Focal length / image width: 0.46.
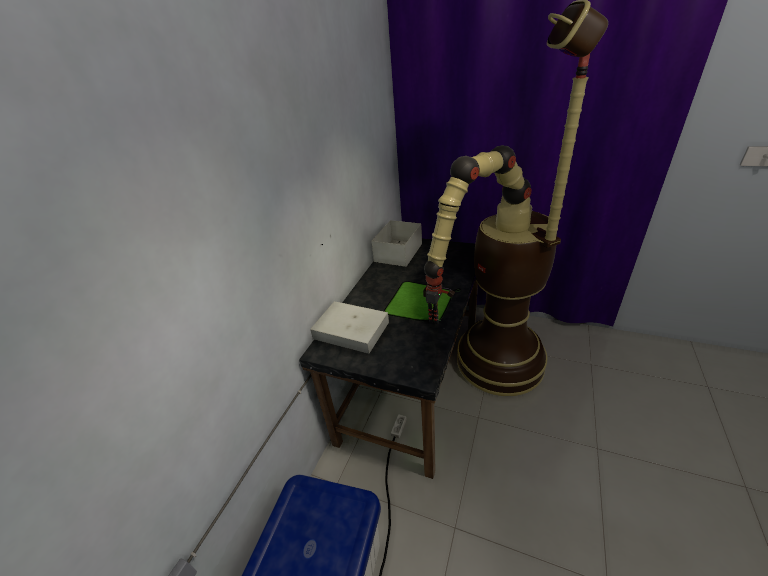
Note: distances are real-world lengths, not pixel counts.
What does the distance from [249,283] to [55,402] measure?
607 millimetres

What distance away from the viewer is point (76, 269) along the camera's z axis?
0.779 m

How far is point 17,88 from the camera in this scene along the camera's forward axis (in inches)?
25.68

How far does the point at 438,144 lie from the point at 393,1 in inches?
29.90

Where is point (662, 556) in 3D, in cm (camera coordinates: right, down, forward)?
(113.8, 109.7, 150.5)

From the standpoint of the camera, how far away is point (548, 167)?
2.090 m

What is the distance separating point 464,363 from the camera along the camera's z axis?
2284 millimetres

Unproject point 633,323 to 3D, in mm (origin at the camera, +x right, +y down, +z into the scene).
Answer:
(1695, 241, 2502)

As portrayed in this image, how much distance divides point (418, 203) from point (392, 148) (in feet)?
1.335

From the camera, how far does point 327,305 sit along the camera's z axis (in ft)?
5.976

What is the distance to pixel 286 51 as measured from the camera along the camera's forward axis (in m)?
1.285

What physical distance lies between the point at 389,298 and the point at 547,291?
4.251 ft

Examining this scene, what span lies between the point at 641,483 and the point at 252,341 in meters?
1.888

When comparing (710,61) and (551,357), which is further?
(551,357)

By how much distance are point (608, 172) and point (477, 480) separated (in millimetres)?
1744

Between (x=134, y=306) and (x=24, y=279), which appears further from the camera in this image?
(x=134, y=306)

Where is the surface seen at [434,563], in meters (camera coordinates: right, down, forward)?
(0.213, 1.164, 1.556)

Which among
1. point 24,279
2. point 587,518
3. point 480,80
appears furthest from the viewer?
point 480,80

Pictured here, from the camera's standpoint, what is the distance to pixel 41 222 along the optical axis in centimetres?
71.2

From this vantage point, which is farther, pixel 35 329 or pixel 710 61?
pixel 710 61

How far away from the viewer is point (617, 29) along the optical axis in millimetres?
1676

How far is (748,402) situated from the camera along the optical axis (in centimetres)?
202.9

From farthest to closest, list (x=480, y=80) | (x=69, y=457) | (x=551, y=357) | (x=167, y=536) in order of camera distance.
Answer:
(x=551, y=357) → (x=480, y=80) → (x=167, y=536) → (x=69, y=457)
